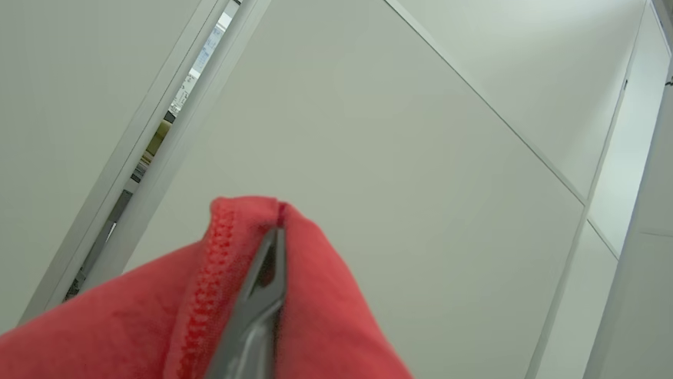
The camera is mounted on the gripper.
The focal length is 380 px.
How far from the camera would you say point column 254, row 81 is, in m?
0.545 m

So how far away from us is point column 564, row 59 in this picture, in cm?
95.9 cm

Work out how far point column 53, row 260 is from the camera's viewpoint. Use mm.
402 mm

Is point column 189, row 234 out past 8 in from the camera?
Yes

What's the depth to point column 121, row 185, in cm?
44.8 cm

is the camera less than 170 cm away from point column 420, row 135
Yes

